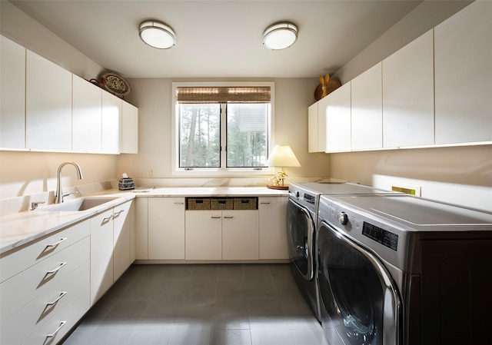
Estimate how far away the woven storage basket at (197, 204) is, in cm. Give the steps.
Opposite edges: (186, 203), (211, 203)
True size ≈ 28.9 cm
Size in pixels = 211 - 186 = 25 px
Focal length ≈ 200 px
Depth = focal length · true size / size in pixels = 200 · 28.9 / 25 = 231.2 cm
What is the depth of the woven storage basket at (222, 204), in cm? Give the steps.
Opposite edges: (210, 203), (233, 203)
True size ≈ 26.1 cm
Size in pixels = 233 - 210 = 23 px
Depth = focal length · true size / size in pixels = 200 · 26.1 / 23 = 227.0 cm
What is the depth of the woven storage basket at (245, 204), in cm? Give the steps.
Opposite edges: (233, 203), (258, 203)
True size ≈ 28.9 cm
Size in pixels = 258 - 233 = 25 px
Depth = focal length · true size / size in pixels = 200 · 28.9 / 25 = 231.2 cm
